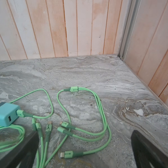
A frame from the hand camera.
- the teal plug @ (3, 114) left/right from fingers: 154 mm left
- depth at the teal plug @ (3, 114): 184 mm
